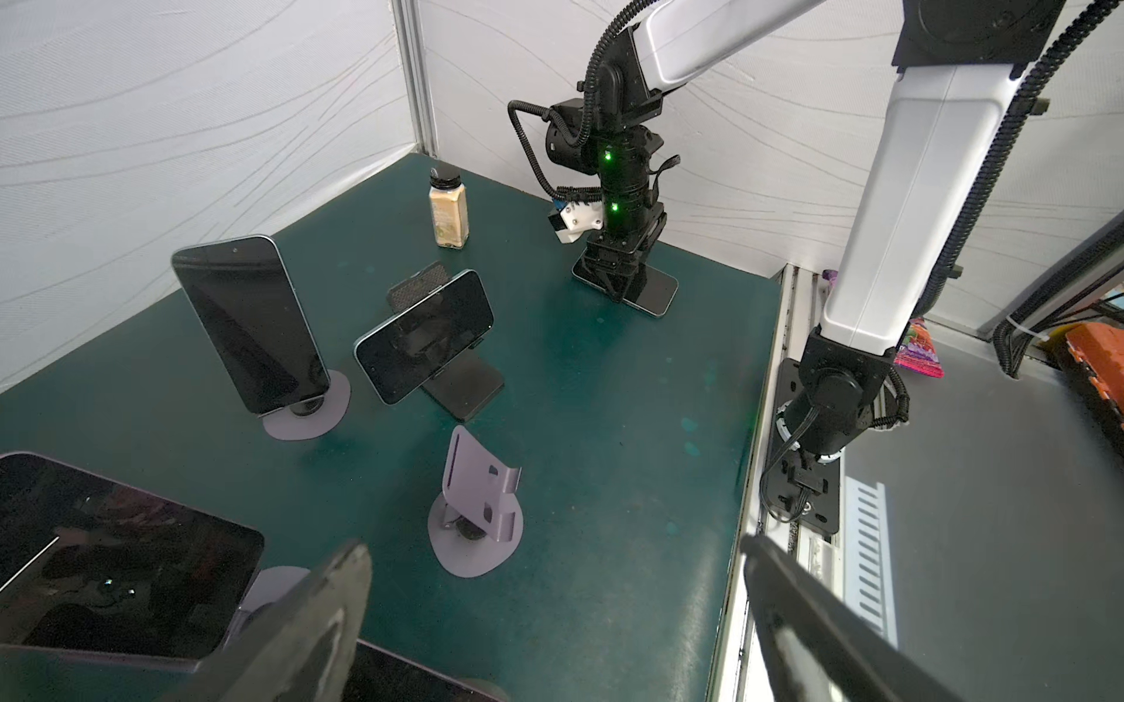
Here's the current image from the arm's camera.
length of the phone at (232, 274) - 14 cm
distance camera to the black stand at (466, 384) - 45 cm
the phone at (232, 274) camera range - 32 cm
